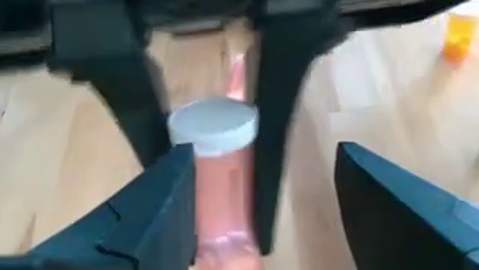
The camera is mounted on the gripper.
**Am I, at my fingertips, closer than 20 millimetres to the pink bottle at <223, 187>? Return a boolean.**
false

